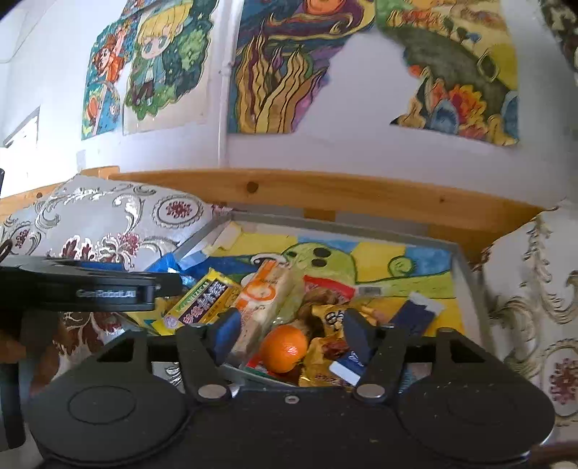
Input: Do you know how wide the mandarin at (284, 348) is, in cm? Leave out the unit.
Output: 3.8
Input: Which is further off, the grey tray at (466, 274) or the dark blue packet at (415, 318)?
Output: grey tray
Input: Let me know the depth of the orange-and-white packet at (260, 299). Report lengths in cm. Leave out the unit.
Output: 24.3
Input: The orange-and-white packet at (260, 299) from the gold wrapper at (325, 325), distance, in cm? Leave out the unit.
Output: 6.5
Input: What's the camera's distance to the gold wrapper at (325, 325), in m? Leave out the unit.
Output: 0.217
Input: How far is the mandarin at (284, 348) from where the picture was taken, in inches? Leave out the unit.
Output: 7.2
